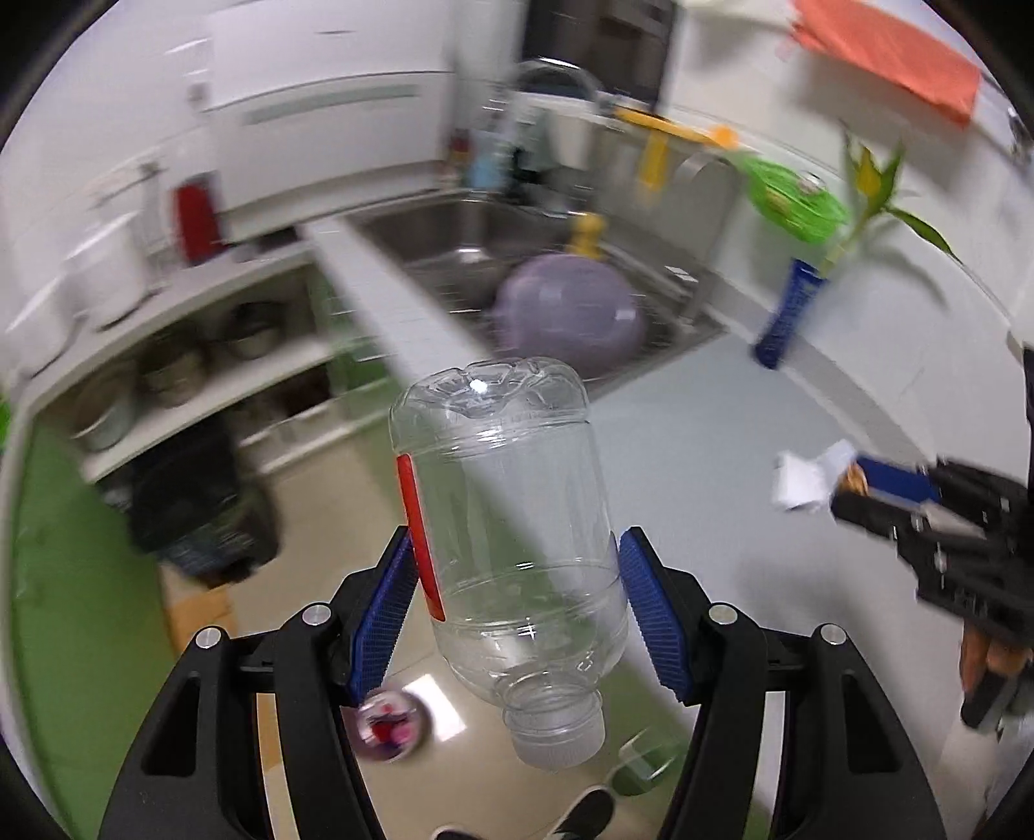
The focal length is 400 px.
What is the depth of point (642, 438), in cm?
40.5
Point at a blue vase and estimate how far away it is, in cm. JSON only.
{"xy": [784, 317], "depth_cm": 47.3}
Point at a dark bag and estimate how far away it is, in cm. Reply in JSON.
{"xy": [200, 504], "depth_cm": 74.3}
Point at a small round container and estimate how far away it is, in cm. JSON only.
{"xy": [388, 727], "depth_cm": 76.7}
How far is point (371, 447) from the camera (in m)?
1.14
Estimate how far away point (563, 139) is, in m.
0.59
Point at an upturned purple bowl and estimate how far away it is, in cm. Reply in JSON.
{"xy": [568, 317], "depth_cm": 48.3}
